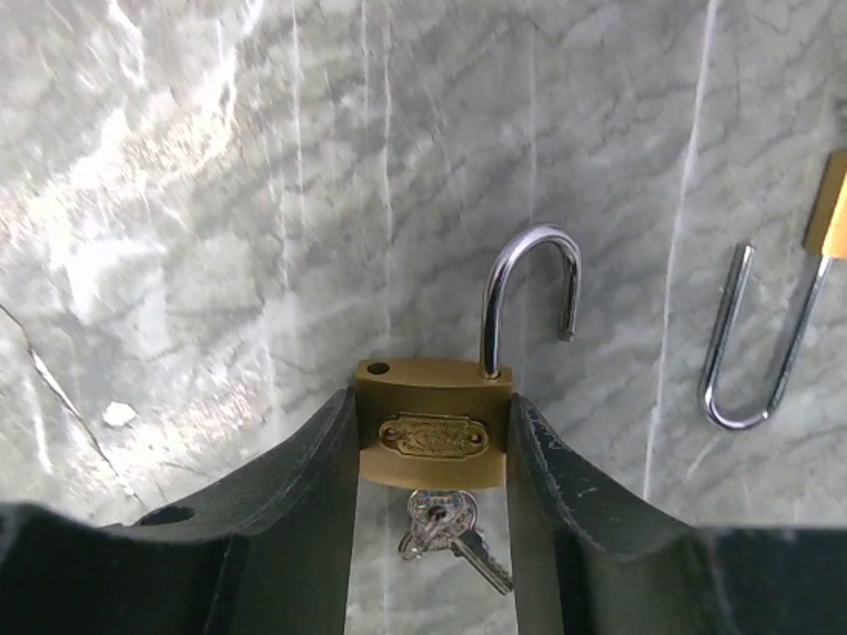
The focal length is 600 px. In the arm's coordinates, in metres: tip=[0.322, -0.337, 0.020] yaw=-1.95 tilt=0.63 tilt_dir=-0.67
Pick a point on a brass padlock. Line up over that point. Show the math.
Brass padlock: at (432, 425)
Going straight down, the gripper lands at: (439, 407)
Error right in the image ~ -0.003 m
Error up in the image ~ -0.001 m
Image right, in the arm's axes = (cos(yaw), sin(yaw)) = (cos(-1.95), sin(-1.95)) = (-0.370, -0.929)
Image up, in the arm's axes = (-sin(yaw), cos(yaw)) = (0.929, -0.370)
Move = error right * image right + error up * image up = -0.003 * (-0.370, -0.929) + (-0.001) * (0.929, -0.370) = (0.000, 0.003) m
New position = tip + move = (0.322, -0.337) + (0.000, 0.003) = (0.322, -0.334) m
Distance to move = sqrt(0.000**2 + 0.003**2) = 0.003 m
Lined up already (within 0.02 m)? 0.003 < 0.02, so yes
